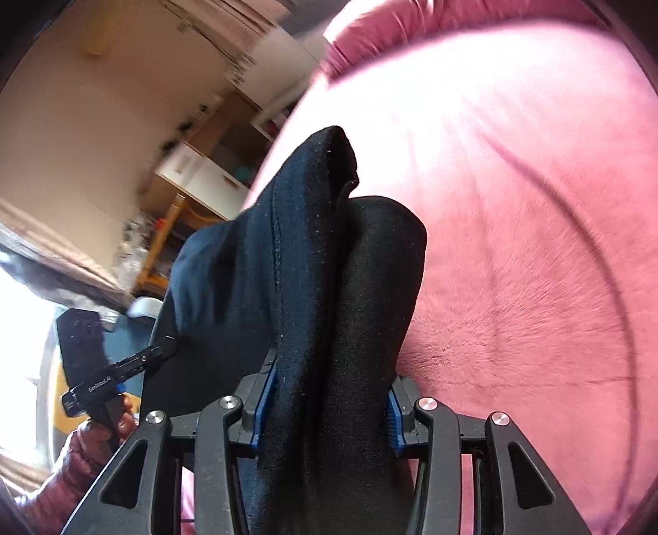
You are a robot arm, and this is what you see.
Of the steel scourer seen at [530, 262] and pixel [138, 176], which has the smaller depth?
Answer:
Not in the image.
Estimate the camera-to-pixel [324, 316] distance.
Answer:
~9.2 cm.
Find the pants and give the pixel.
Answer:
[329, 263]
